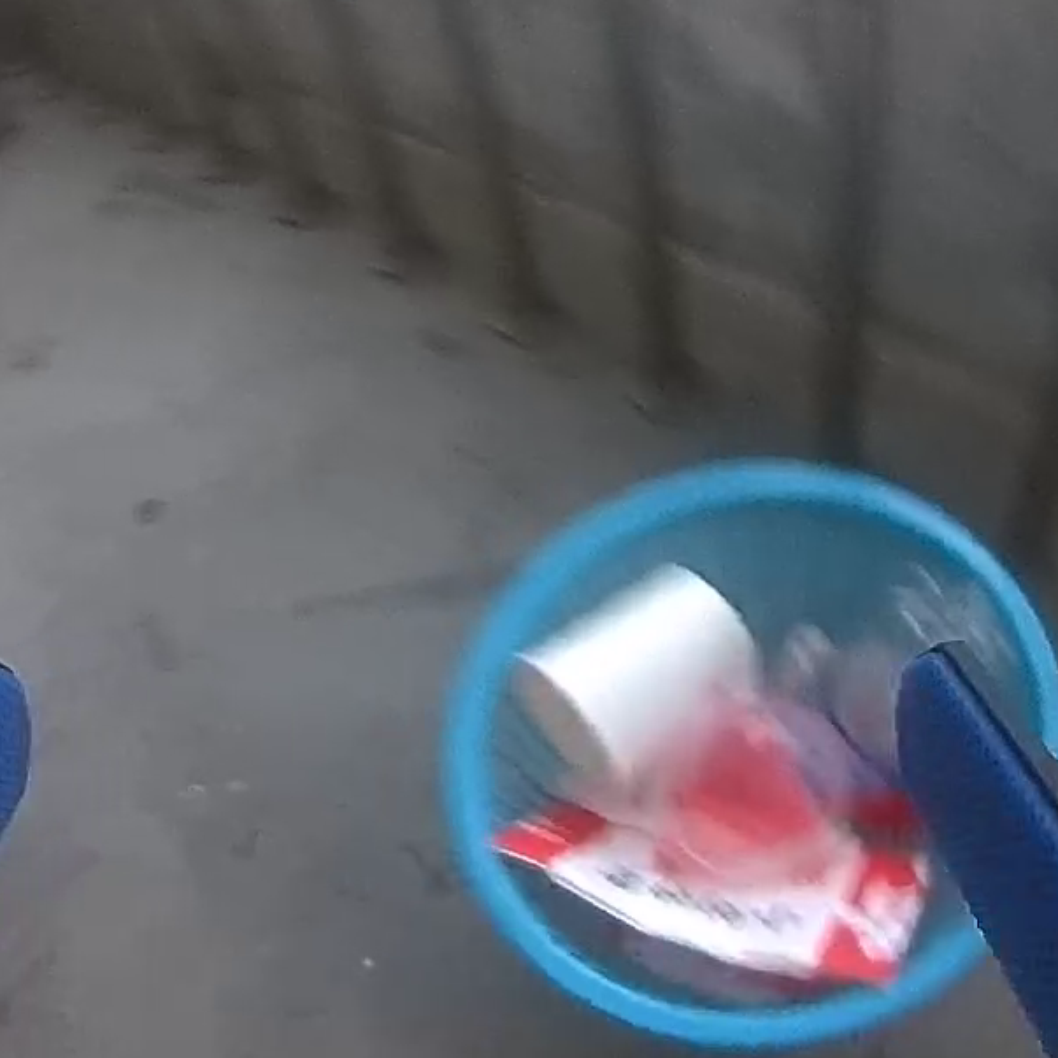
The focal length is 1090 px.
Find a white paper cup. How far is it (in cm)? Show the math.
Pixel: (637, 669)
Opposite edges: (552, 743), (729, 602)
Size in the image = sqrt((729 - 552)^2 + (743 - 602)^2) = 226 px
Physical size: about 9.2 cm
Depth = focal length * physical size / size in the image = 1090 * 9.2 / 226 = 44.4 cm
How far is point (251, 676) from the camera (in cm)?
68.0
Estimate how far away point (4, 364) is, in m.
0.97
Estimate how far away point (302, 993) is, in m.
0.53
